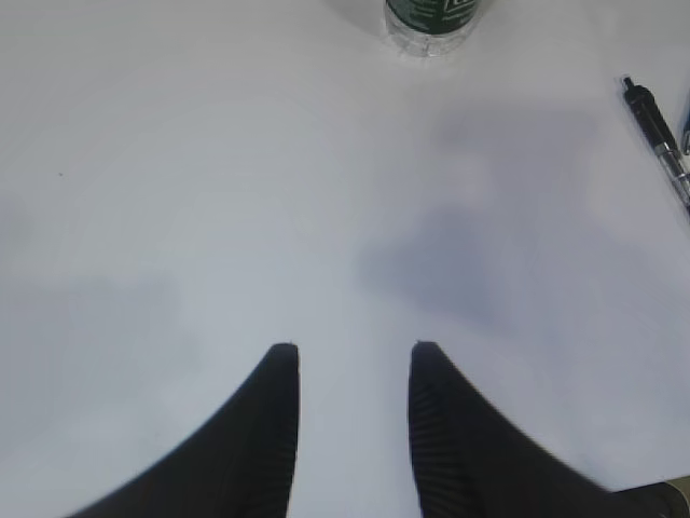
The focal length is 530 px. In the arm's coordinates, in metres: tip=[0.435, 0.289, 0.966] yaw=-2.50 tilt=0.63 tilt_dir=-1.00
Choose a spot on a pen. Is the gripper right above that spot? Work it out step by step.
Pen: pixel (659, 130)
Going straight down, the gripper lands at: (331, 382)
Offset right in the image ≈ 0.209 m
Offset up in the image ≈ 0.162 m
Image right, in the arm's axes = (cos(yaw), sin(yaw)) = (cos(-2.50), sin(-2.50)) = (-0.801, -0.598)
Image up, in the arm's axes = (-sin(yaw), cos(yaw)) = (0.598, -0.801)
Move = offset right × image right + offset up × image up = 0.209 × (-0.801, -0.598) + 0.162 × (0.598, -0.801) = (-0.071, -0.255) m
Goal = tip + move = (0.435, 0.289) + (-0.071, -0.255) = (0.364, 0.034) m
Distance to move = √((-0.071)² + (-0.255)²) = 0.265 m
Lined up (within 0.02 m)? 0.265 ≥ 0.02, so no
